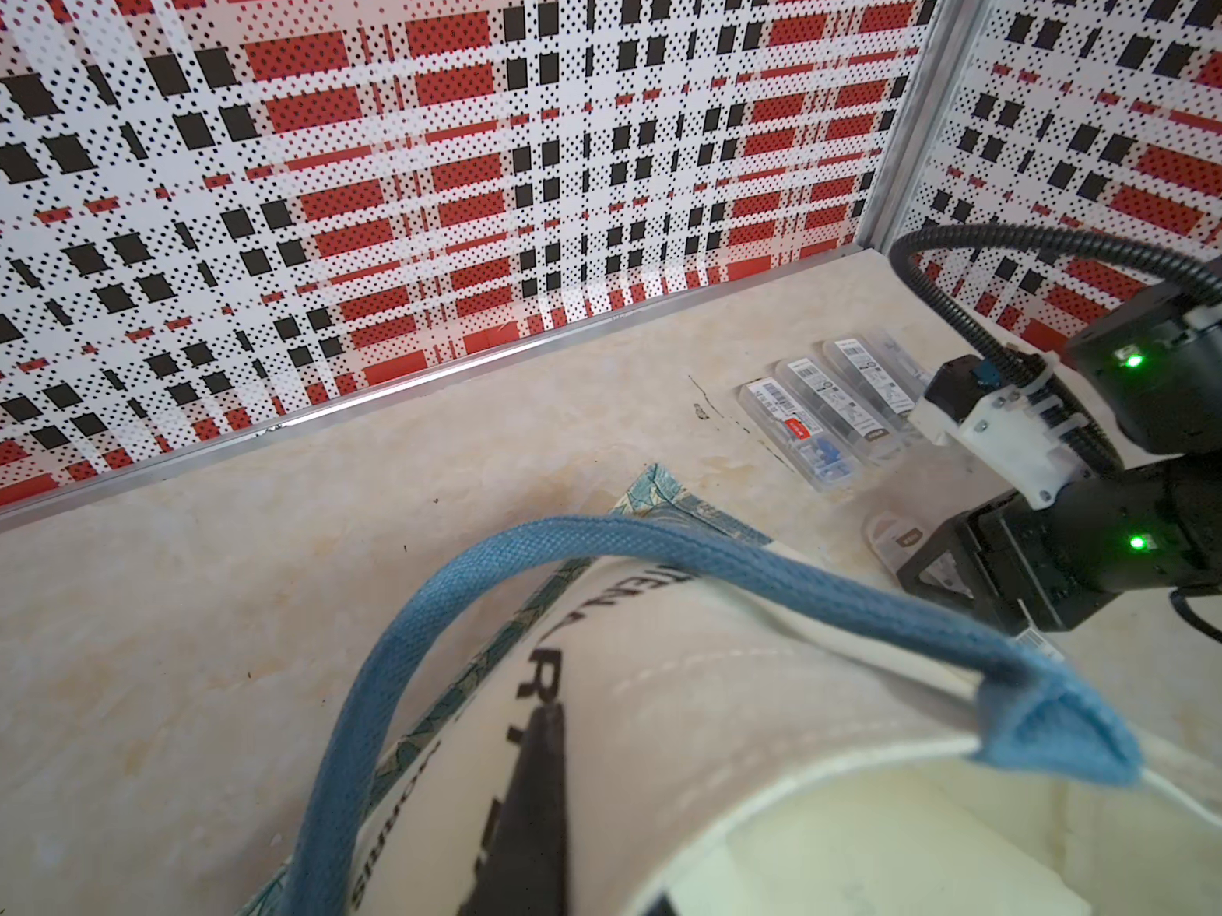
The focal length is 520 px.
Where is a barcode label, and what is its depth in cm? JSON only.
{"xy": [806, 369], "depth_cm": 54.1}
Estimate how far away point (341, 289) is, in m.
0.521
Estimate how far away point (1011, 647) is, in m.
0.090
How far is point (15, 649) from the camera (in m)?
0.388
